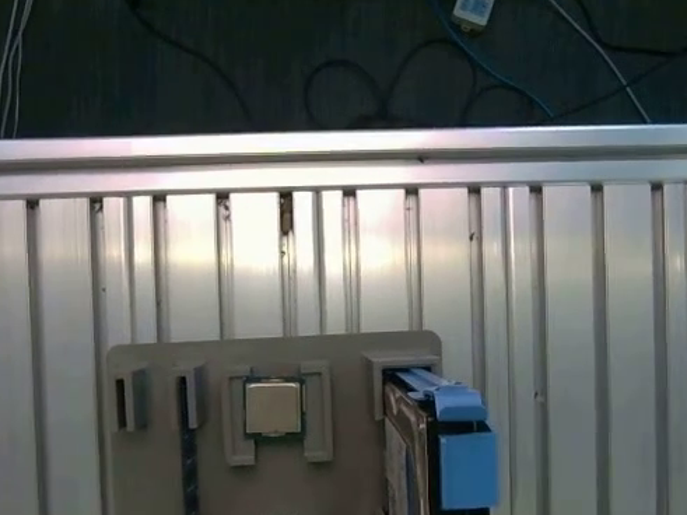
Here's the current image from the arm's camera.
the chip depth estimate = 33cm
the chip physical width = 3cm
